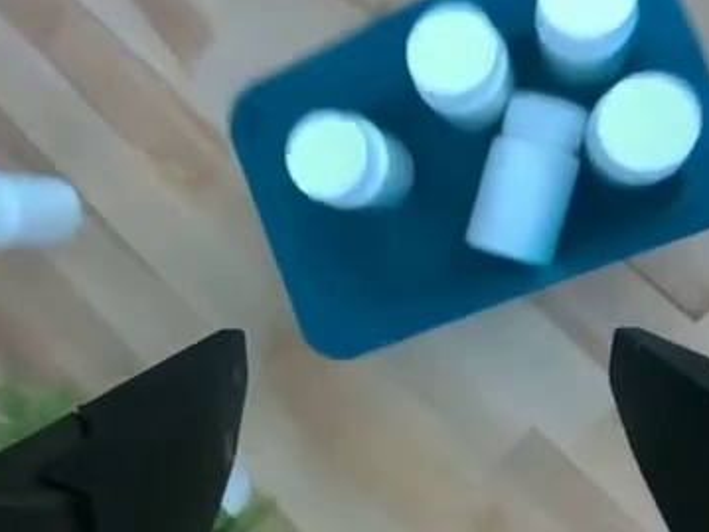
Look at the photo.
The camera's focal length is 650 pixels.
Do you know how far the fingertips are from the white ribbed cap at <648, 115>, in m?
0.161

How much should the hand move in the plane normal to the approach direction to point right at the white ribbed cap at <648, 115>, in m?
right: 0.084; up: 0.021

